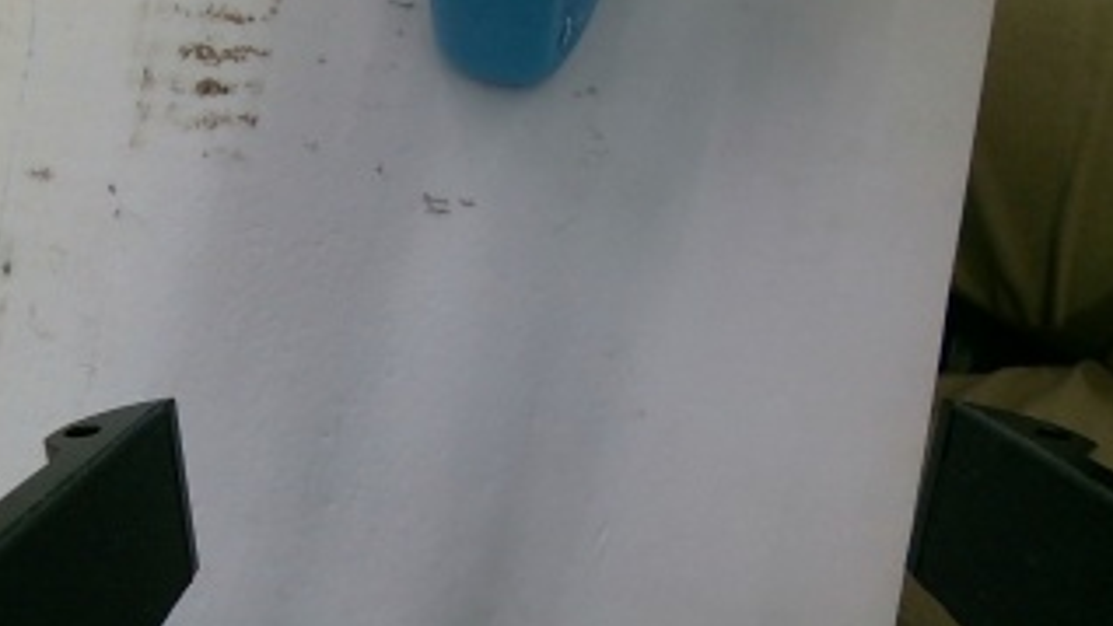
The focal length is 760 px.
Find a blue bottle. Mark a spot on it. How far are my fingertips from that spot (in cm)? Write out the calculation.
Where the fingertips would meet: at (548, 458), depth ≈ 11.4 cm
Blue bottle: at (505, 29), depth ≈ 20.7 cm
Ahead = object depth - fingertip depth = 20.7 - 11.4 = 9.3 cm
Right of the fingertips ≈ -0.4 cm
Down from the fingertips ≈ -11.1 cm
Total distance = sqrt(ahead^2 + right^2 + down^2) = sqrt(9.3^2 + (-0.4)^2 + (-11.1)^2) = 14.5 cm
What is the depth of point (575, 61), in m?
0.24
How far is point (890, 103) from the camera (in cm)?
23.7
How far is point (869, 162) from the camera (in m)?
0.24
